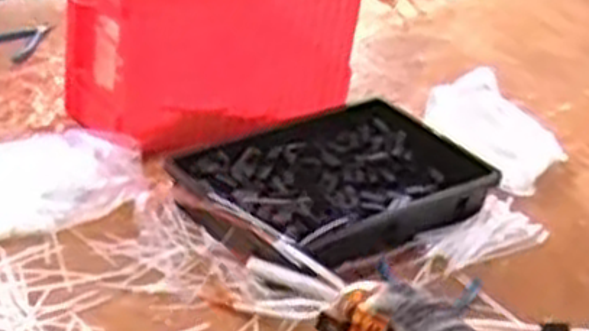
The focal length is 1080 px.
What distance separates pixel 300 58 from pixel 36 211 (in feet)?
1.457

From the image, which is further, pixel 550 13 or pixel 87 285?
pixel 550 13

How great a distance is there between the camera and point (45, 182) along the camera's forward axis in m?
1.292

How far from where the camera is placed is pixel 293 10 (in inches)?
57.84

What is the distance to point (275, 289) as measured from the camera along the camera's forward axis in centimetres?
122.4

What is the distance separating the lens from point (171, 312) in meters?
1.174

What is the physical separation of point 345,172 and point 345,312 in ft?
1.069

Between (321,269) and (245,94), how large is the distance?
0.368 metres

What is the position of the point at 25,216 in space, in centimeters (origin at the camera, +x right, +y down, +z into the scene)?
(-32.0, 6.0, 127.4)

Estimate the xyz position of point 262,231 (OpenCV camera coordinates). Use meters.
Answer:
(-0.036, 0.074, 1.207)

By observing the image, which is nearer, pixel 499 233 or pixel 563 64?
pixel 499 233

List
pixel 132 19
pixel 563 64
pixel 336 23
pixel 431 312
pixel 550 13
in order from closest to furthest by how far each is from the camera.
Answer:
1. pixel 431 312
2. pixel 132 19
3. pixel 336 23
4. pixel 563 64
5. pixel 550 13

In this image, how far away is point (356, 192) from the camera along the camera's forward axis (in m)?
1.397

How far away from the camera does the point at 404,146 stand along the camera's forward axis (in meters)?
1.489

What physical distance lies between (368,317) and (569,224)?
16.77 inches

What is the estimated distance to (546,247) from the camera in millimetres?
1369

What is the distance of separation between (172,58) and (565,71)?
27.88 inches

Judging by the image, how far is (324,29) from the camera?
1507mm

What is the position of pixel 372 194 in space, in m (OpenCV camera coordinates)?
(0.100, 0.037, 1.401)

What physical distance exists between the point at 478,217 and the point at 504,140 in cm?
12.9

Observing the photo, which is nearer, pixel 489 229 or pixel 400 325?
pixel 400 325

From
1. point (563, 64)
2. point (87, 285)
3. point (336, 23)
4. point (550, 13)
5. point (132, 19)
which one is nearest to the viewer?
point (87, 285)

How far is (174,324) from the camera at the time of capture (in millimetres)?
1161
